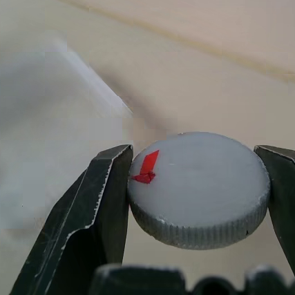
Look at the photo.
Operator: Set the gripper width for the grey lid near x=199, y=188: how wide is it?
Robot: 0.043 meters
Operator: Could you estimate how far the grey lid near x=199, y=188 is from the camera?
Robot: 0.083 meters
